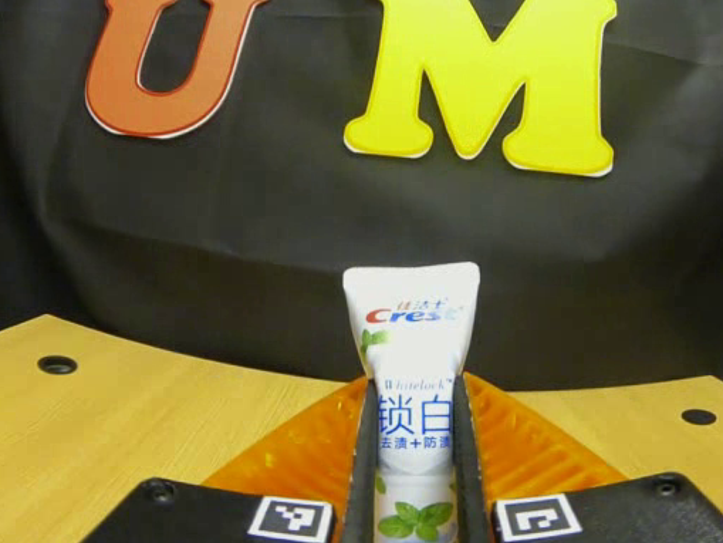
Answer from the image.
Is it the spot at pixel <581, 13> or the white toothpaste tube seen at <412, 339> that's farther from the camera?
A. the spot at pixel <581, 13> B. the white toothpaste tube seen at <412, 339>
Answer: A
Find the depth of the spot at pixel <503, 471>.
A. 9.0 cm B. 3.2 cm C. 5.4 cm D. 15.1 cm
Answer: A
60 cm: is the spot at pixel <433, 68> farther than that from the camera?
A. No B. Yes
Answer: A
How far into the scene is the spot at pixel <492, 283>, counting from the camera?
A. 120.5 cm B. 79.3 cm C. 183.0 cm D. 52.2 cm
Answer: D
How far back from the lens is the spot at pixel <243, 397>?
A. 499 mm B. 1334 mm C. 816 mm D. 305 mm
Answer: A
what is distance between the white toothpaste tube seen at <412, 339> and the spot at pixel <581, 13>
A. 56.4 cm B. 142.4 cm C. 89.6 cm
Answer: A
